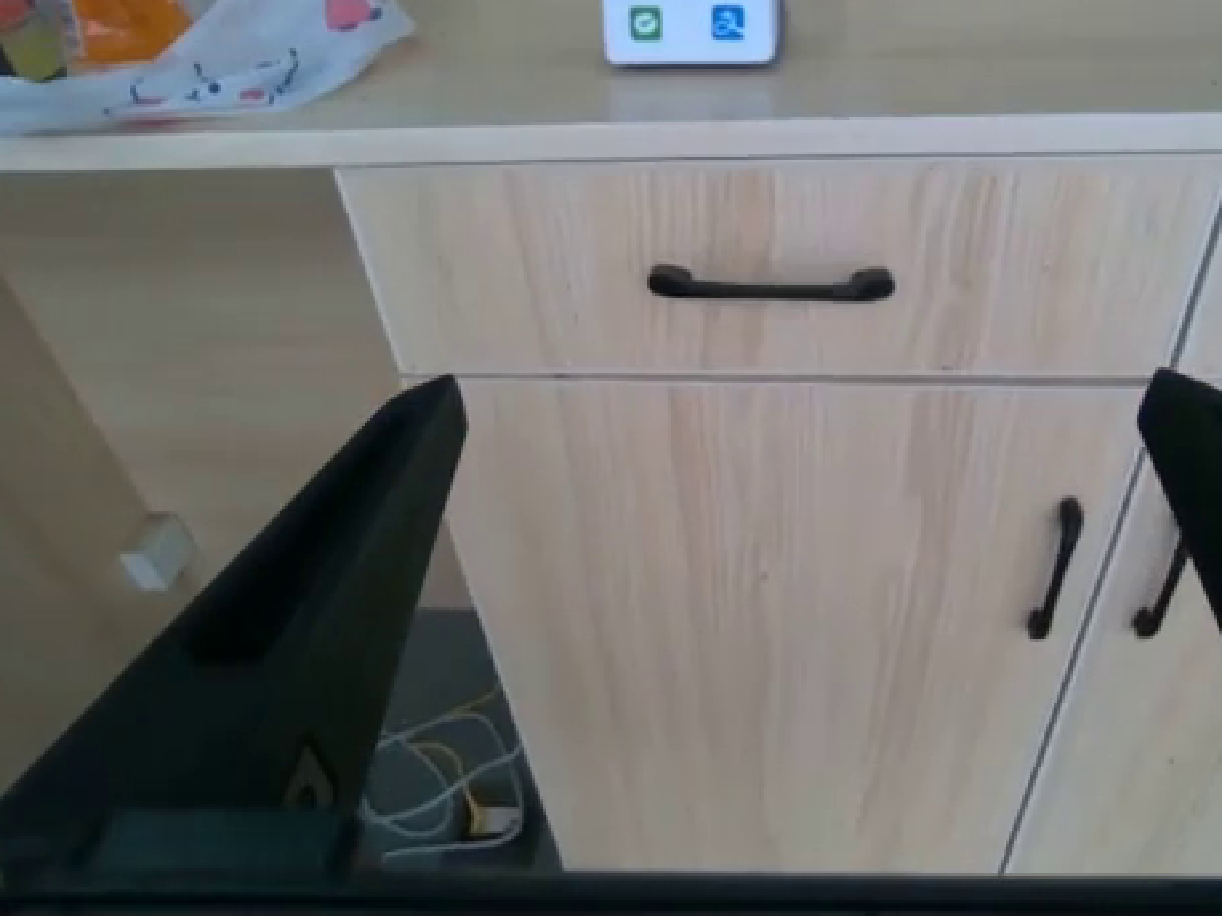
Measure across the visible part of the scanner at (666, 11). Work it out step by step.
True span ≈ 9.7 cm
Endpoints: (603, 11), (784, 11)
Apparent span = 784 - 603 = 181 px
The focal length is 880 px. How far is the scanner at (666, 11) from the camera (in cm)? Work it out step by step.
Depth = focal length × true span / apparent span = 880 × 9.7 / 181 = 47.2 cm
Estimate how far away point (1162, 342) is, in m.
0.493
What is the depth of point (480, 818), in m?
1.161
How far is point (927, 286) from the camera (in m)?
0.473
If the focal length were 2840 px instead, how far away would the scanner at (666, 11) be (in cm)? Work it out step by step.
Depth = focal length × true span / apparent span = 2840 × 9.7 / 181 = 152.2 cm
